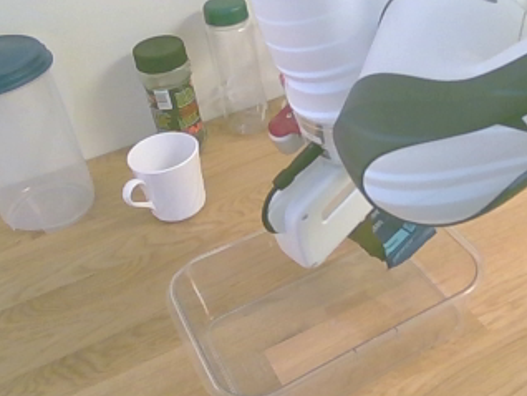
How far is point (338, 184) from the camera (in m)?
0.488
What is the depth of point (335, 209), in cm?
50.1
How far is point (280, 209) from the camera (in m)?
0.473
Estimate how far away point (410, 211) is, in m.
0.339
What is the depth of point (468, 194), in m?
0.321
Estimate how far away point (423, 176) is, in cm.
31.5
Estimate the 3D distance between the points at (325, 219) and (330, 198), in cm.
1.8
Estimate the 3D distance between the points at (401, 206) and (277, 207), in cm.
15.5
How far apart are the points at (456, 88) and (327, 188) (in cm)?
20.0
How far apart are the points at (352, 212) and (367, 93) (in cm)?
20.7
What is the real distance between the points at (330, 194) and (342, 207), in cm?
2.5
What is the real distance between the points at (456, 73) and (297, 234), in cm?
21.8
